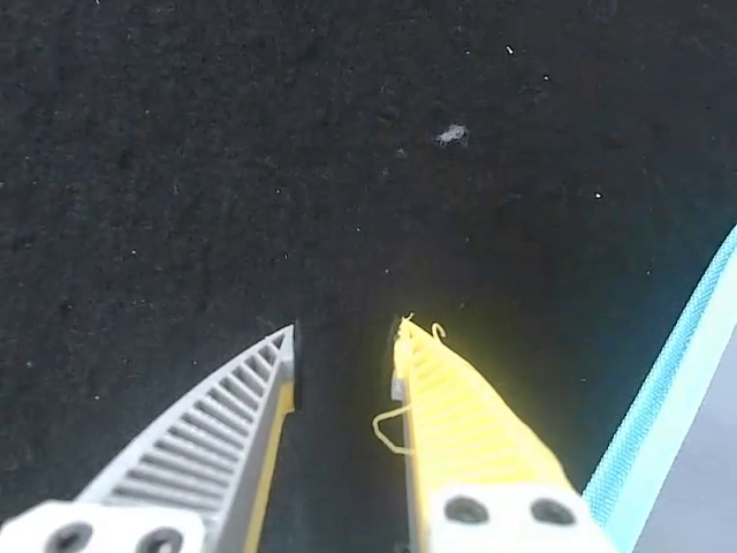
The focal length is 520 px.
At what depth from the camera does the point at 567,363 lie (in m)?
0.189

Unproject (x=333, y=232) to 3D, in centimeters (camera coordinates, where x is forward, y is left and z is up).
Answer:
(19.2, 0.8, 1.4)

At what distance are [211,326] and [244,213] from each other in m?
0.042

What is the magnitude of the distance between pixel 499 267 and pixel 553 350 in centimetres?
3.5

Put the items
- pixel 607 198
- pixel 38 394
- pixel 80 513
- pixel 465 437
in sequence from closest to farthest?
pixel 80 513 < pixel 465 437 < pixel 38 394 < pixel 607 198

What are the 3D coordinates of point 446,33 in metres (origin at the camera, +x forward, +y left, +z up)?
(0.219, -0.038, 0.098)

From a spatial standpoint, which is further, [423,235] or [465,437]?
[423,235]

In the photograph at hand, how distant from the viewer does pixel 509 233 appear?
7.86 inches

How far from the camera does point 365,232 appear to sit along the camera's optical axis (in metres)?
0.194

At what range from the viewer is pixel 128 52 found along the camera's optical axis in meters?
0.197

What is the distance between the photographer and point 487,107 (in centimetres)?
21.2

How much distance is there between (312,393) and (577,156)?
141 millimetres

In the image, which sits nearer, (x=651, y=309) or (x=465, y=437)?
(x=465, y=437)

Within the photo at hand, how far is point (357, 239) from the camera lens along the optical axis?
192 mm

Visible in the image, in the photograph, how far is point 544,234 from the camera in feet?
0.661

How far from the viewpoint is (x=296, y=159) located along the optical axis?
19.6 cm

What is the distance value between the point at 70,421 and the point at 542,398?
15.5 cm

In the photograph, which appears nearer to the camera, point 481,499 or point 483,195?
point 481,499

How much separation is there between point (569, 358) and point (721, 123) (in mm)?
130

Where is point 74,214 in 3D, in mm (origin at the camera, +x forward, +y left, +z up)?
(179, 96, 19)

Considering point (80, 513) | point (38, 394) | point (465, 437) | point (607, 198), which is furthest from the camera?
point (607, 198)

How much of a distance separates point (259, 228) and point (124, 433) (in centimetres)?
7.9

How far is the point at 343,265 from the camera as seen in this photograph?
0.621ft
